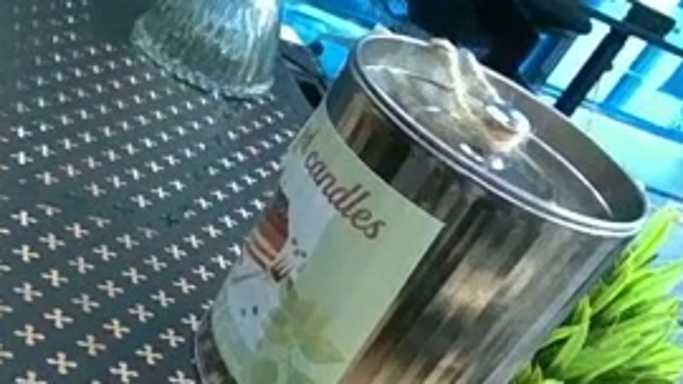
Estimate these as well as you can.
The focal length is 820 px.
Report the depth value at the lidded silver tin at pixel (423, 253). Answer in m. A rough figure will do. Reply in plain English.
0.17 metres.
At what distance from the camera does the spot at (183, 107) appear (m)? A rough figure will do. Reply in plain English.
That's 0.34 metres.
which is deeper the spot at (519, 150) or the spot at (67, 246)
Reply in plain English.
Farther: the spot at (67, 246)
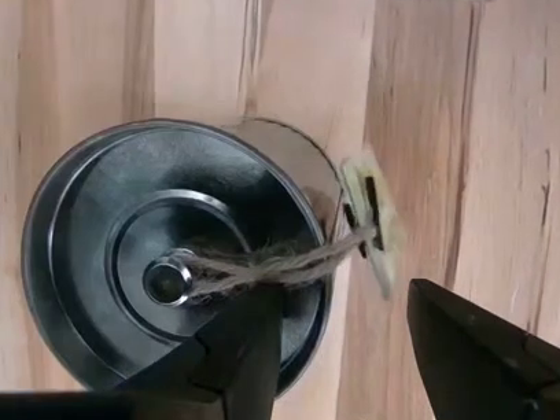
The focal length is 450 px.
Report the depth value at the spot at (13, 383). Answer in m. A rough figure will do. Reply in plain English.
0.23 metres.
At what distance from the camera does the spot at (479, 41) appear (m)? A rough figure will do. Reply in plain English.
That's 0.16 metres.
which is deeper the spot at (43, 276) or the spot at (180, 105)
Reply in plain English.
Farther: the spot at (180, 105)
